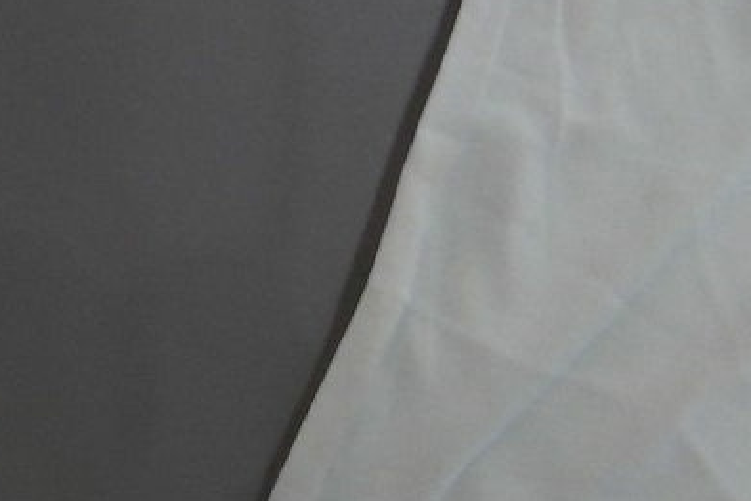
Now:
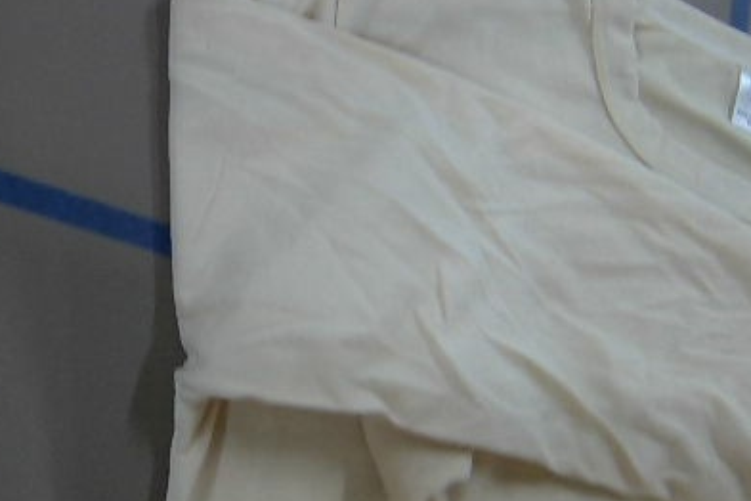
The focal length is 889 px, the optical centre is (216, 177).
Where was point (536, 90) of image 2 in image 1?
out of view
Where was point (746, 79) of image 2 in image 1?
out of view
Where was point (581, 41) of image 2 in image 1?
out of view
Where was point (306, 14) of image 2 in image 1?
out of view
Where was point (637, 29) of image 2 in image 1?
out of view
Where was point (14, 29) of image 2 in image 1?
out of view
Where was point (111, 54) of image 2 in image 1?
out of view
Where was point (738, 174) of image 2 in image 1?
out of view
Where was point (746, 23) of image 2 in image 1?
out of view
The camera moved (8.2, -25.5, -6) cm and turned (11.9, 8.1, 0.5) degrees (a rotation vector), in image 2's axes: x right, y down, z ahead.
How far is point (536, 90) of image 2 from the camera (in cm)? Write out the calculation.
Match in image 1: out of view, so can't triangulate
Depth by eye ≈ 34.6 cm
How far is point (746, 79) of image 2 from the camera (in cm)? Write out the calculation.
Match in image 1: out of view, so can't triangulate
Depth by eye ≈ 37.7 cm
